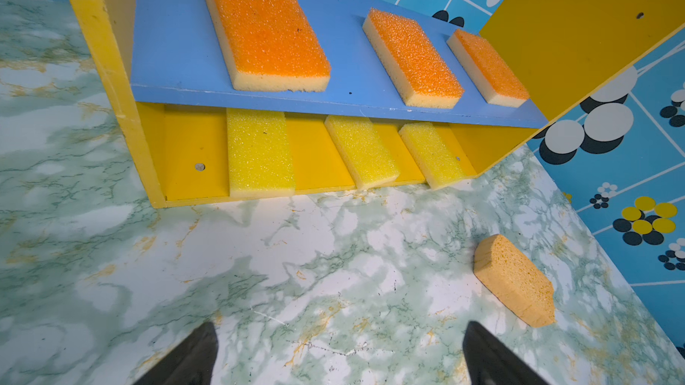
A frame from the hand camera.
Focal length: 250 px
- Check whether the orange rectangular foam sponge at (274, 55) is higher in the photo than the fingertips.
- Yes.
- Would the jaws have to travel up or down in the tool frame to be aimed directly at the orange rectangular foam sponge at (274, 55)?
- Up.
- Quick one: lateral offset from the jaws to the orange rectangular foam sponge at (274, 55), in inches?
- Left by 1.7 inches.
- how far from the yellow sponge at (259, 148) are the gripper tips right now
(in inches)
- 9.3 inches.
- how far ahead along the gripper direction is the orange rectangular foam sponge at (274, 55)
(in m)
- 0.137 metres.
